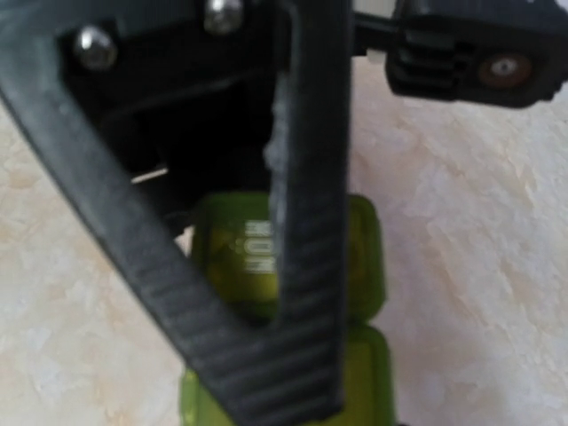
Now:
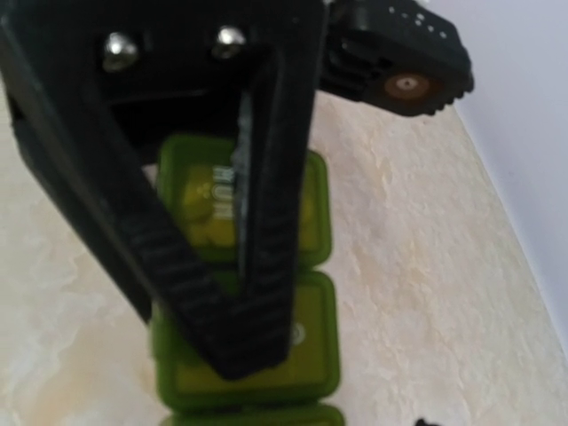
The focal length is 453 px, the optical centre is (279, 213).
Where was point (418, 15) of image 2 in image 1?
out of view
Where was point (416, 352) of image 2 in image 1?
out of view
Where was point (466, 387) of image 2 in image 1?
out of view
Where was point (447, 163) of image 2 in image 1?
out of view
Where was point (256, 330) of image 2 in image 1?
moved
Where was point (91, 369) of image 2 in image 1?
hidden
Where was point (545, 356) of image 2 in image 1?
out of view
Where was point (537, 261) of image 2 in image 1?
out of view
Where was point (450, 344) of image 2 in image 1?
out of view
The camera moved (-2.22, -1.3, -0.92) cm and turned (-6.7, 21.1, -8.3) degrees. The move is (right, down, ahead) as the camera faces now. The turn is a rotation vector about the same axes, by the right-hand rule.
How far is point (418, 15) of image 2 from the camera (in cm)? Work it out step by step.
Same point in image 1: out of view, so can't triangulate
Estimated depth ≈ 13.3 cm
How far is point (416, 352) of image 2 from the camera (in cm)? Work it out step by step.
Same point in image 1: out of view, so can't triangulate
Estimated depth ≈ 31.9 cm
